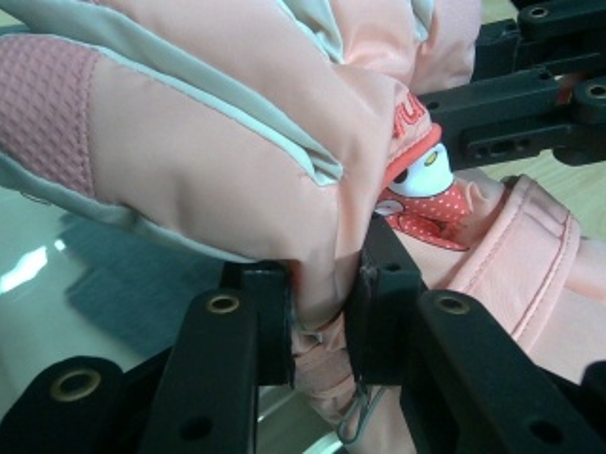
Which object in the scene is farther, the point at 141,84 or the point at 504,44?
the point at 504,44

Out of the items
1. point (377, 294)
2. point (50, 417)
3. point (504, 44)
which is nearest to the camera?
point (50, 417)

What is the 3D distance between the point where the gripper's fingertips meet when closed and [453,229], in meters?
0.042

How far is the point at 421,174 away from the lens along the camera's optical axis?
104mm

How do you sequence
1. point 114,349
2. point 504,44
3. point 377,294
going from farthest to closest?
point 114,349 → point 504,44 → point 377,294

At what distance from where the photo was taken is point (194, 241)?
79mm

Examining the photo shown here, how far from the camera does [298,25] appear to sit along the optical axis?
0.078 metres

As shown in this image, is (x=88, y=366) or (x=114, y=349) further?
(x=114, y=349)

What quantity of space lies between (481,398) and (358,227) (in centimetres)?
4.2

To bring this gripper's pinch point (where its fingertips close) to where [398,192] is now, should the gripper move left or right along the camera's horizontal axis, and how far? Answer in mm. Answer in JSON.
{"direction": "right", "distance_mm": 24}

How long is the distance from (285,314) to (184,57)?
5.1 cm

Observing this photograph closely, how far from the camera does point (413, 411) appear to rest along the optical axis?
74 mm

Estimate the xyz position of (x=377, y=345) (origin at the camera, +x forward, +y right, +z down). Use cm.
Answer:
(8.0, 1.4, 2.3)

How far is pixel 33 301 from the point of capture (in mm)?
225

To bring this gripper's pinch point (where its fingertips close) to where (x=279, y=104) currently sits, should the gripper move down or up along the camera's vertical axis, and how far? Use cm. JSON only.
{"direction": "up", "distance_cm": 3.0}

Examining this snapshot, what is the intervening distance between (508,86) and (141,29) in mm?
77

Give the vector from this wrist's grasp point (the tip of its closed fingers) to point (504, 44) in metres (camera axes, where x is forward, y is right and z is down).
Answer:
(0.018, 0.061, -0.064)

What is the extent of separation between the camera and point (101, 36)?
0.220ft

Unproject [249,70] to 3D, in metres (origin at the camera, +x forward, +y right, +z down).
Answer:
(0.073, -0.010, -0.028)

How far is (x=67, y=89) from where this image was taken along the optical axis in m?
0.066

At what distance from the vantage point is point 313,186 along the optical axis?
0.080 metres

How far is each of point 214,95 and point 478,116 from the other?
59 millimetres

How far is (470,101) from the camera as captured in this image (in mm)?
94

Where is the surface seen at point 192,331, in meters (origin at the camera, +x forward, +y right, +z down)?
(0.064, -0.018, 0.017)

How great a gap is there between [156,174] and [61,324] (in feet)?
0.667

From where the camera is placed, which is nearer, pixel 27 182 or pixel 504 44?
pixel 27 182
